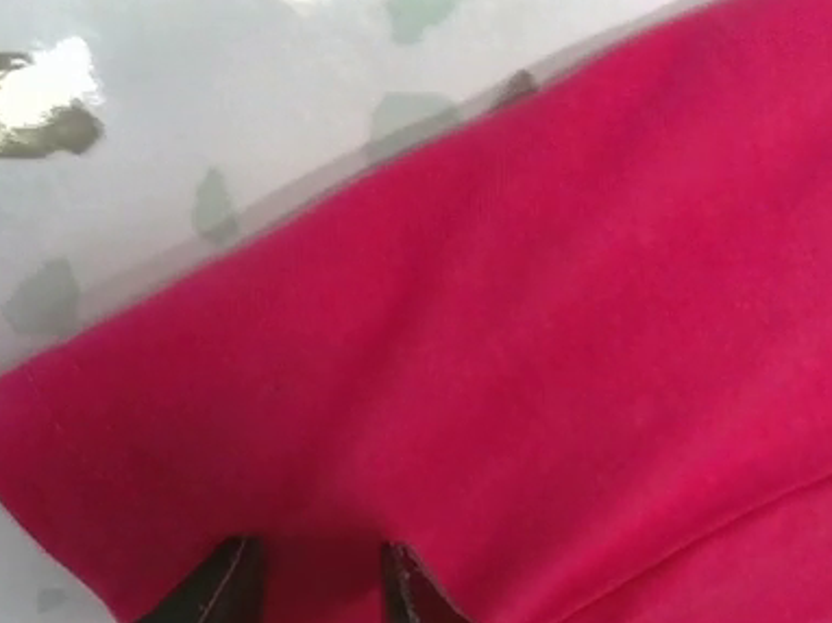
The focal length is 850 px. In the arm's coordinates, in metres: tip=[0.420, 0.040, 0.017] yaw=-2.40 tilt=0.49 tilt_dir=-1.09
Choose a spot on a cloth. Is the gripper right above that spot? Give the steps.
Cloth: pixel (671, 351)
Where the gripper would land: (317, 547)
Error right in the image ≈ 0.062 m
Error up in the image ≈ 0.033 m
Image right, in the arm's axes = (cos(yaw), sin(yaw)) = (cos(-2.40), sin(-2.40)) = (-0.737, -0.675)
Image up, in the arm's axes = (-sin(yaw), cos(yaw)) = (0.675, -0.737)
Move = error right · image right + error up · image up = 0.062 · (-0.737, -0.675) + 0.033 · (0.675, -0.737) = (-0.023, -0.066) m
Target = tip + move = (0.420, 0.040) + (-0.023, -0.066) = (0.397, -0.026) m
Length of the move = √((-0.023)² + (-0.066)²) = 0.070 m
Lined up (within 0.02 m)? 0.070 ≥ 0.02, so no
